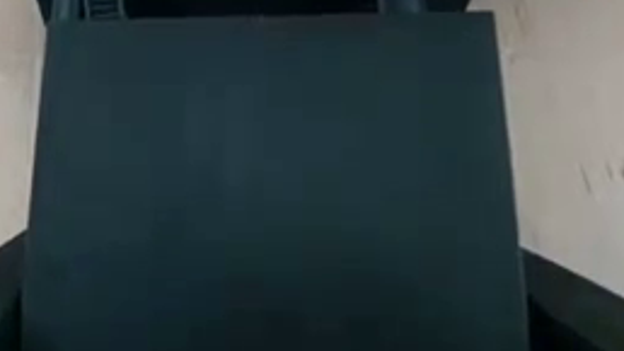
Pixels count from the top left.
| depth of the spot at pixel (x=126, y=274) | 7.6 centimeters. |
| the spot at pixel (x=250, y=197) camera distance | 8.0 centimeters. |
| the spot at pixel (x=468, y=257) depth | 8.1 centimeters. |
